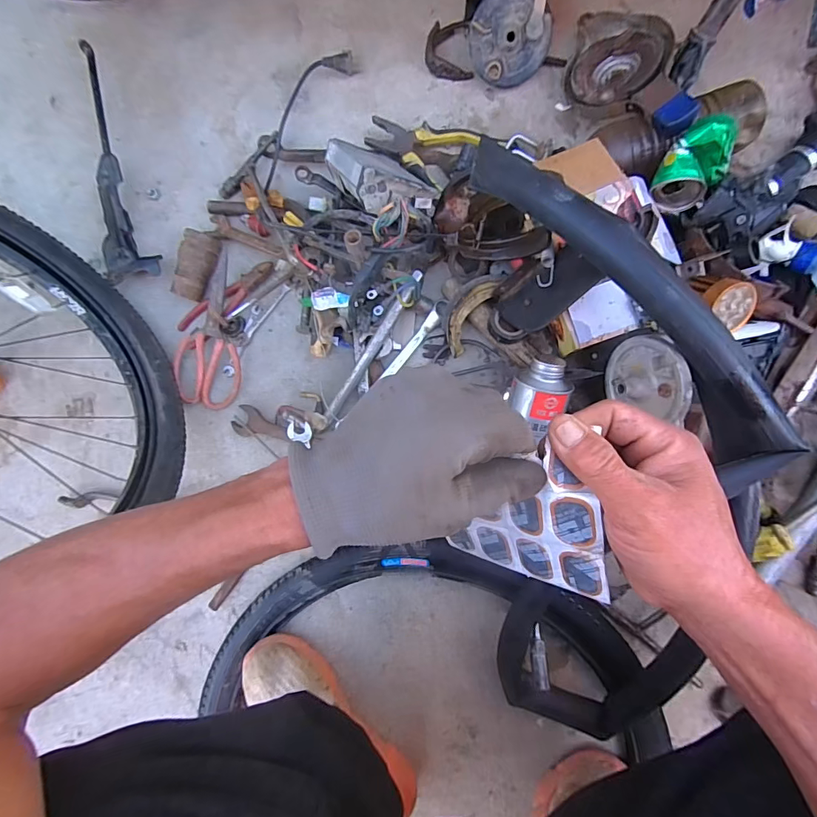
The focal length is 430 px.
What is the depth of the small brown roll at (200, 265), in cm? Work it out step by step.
Edge pixels: (205, 231), (185, 299)
Real size ≈ 9.5 cm
Apparent size = √((205 − 185)² + (299 − 231)²) = 71 px
Distance = focal length × real size ÷ apparent size = 430 × 9.5 ÷ 71 = 57.5 cm
